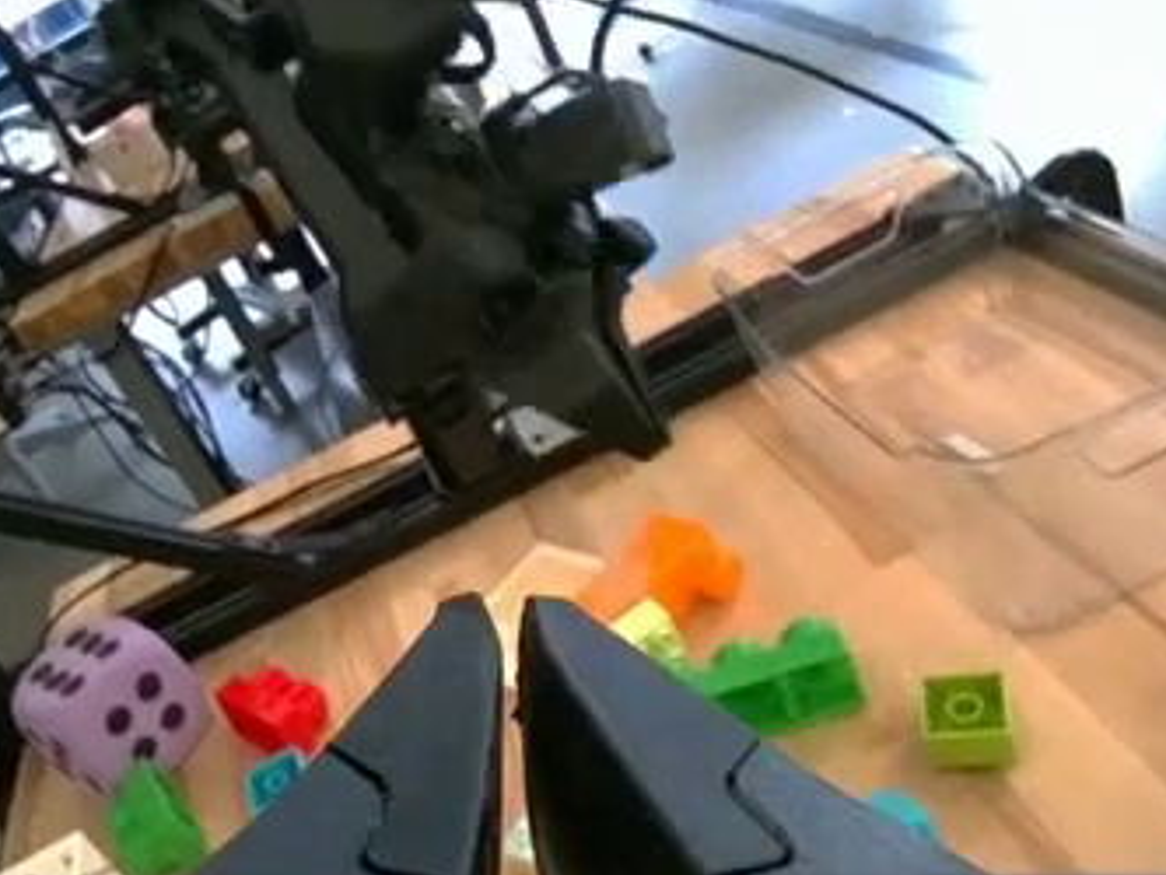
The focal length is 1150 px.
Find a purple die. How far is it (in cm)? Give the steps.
Location: (110, 701)
Edge pixels: (47, 642), (173, 768)
Span in the image = sqrt((173 - 47)^2 + (768 - 642)^2) = 178 px
True span: about 10.8 cm
Distance = focal length * true span / span in the image = 1150 * 10.8 / 178 = 69.8 cm
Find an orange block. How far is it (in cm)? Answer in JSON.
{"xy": [677, 565], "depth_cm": 57.8}
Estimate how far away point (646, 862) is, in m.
0.068
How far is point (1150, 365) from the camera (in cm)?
57.5
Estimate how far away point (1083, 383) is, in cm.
58.5
